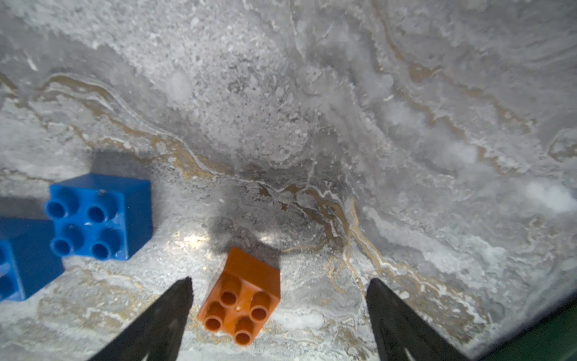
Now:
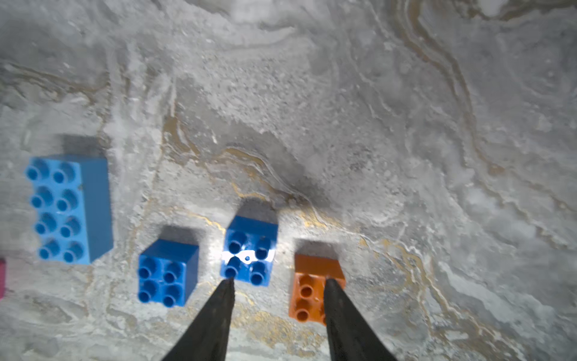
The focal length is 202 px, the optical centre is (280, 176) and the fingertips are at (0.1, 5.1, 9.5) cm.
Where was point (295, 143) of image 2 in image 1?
[146, 58]
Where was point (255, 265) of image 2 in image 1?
[103, 234]
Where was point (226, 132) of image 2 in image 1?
[45, 52]
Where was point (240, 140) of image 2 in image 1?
[69, 62]
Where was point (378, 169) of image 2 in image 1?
[267, 87]
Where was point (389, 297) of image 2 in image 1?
[309, 259]
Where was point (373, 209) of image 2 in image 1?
[269, 145]
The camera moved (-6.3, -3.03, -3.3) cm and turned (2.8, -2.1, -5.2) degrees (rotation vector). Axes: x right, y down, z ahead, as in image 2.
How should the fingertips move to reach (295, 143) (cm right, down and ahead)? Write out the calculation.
In image 1: (146, 58)
Lens distortion: small
Without the rotation = (146, 58) rotated by (-2.8, 2.1, 5.2) degrees = (170, 63)
Parallax in x = 170 - 295 = -125 px
Pixels from centre = 170 - 280 = -110 px
Depth = (focal length * move right - pixels from centre * move ahead) / parallax = (202 * (-6.3) - (-110) * (-3.3)) / (-125) = (-1272.6 - 363) / (-125) = -1635.6 / (-125) = 13.1 cm
Right of the camera = (x - centre x) * depth / focal length = (295 - 280) * 13.1 / 202 = 1.0 cm
Down from the camera = (y - centre y) * depth / focal length = (143 - 176) * 13.1 / 202 = -2.1 cm
Offset = (right, down, depth) - fingertips = (1.0, -2.1, 13.1) - (0.1, 5.1, 9.5) = (0.9, -7.2, 3.6) cm
If I closed now, would that point be between the fingertips? no
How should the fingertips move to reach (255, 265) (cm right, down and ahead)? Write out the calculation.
In image 1: (103, 234)
Lens distortion: small
Without the rotation = (103, 234) rotated by (-2.8, 2.1, 5.2) degrees = (109, 227)
Parallax in x = 109 - 255 = -146 px
Pixels from centre = 109 - 280 = -171 px
Depth = (focal length * move right - pixels from centre * move ahead) / parallax = (202 * (-6.3) - (-171) * (-3.3)) / (-146) = (-1272.6 - 564.3) / (-146) = -1836.9 / (-146) = 12.6 cm
Right of the camera ≈ -1.5 cm
Down from the camera ≈ 5.1 cm
Offset = (right, down, depth) - fingertips = (-1.5, 5.1, 12.6) - (0.1, 5.1, 9.5) = (-1.6, 0.0, 3.1) cm
If I closed now, would that point be between the fingertips? no
